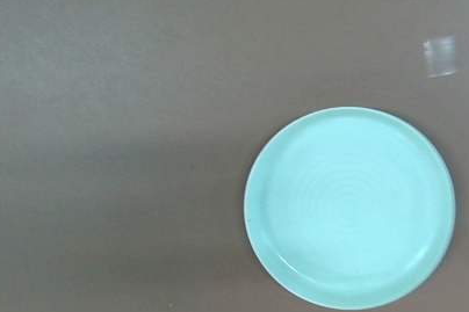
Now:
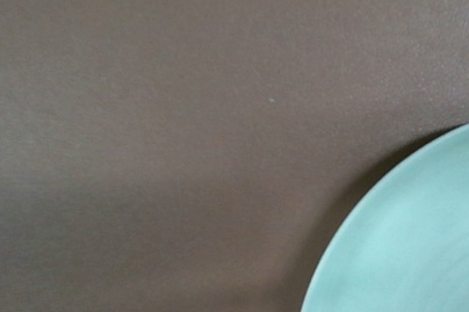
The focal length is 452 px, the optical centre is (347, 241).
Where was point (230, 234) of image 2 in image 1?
[227, 146]
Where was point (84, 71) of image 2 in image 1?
[179, 78]
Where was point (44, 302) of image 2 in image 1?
[158, 164]
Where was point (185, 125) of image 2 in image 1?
[213, 101]
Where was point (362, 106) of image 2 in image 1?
[283, 99]
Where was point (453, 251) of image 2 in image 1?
[320, 165]
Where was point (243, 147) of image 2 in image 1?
[234, 112]
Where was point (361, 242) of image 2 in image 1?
[279, 156]
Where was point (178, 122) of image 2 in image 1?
[211, 100]
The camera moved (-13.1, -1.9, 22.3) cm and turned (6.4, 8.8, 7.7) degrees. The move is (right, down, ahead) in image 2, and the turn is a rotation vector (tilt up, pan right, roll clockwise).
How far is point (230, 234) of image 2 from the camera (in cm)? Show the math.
Match in image 1: (227, 146)
Lens distortion: small
Corrected for the turn = (227, 146) rotated by (-6.4, -8.8, -7.7) degrees = (143, 216)
Shift in x = 143 − 230 = -87 px
Pixels from centre = 143 − 347 = -204 px
Depth = (focal length × move right − pixels from centre × move ahead) ÷ shift = (452 × (-13.1) − (-204) × 22.3) ÷ (-87) = (-5921.2 − (-4549.2)) ÷ (-87) = -1372 ÷ (-87) = 15.8 cm
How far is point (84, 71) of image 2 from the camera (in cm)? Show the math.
Match in image 1: (179, 78)
Lens distortion: small
Corrected for the turn = (179, 78) rotated by (-6.4, -8.8, -7.7) degrees = (83, 152)
Shift in y = 152 − 71 = 81 px
Pixels from centre = 152 − 241 = -89 px
Depth = (focal length × move down − pixels from centre × move ahead) ÷ shift = (452 × (-1.9) − (-89) × 22.3) ÷ 81 = (-858.8 − (-1984.7)) ÷ 81 = 1125.9 ÷ 81 = 13.9 cm
